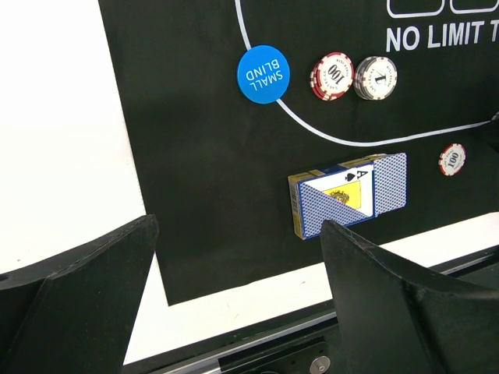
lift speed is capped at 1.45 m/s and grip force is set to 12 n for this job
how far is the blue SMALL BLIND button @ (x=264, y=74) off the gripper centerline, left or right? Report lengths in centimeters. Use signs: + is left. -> -1.7
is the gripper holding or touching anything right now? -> no, the gripper's jaws are open and empty.
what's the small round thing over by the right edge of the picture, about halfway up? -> a red and white poker chip
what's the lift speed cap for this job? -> 1.45 m/s
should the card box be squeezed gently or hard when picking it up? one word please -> gently
